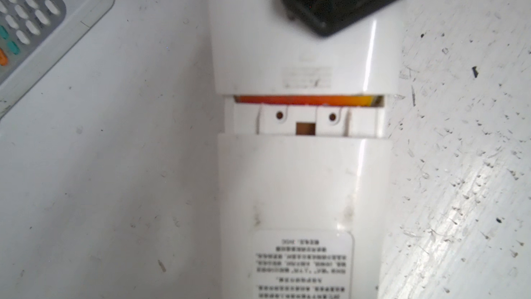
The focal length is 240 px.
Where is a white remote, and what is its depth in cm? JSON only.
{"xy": [301, 191], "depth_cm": 7.2}
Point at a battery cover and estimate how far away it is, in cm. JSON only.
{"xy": [304, 50], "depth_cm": 6.7}
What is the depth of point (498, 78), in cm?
14.1
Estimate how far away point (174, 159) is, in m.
0.16
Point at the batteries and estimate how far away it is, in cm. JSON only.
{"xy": [304, 100], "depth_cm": 7.2}
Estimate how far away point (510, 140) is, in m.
0.14
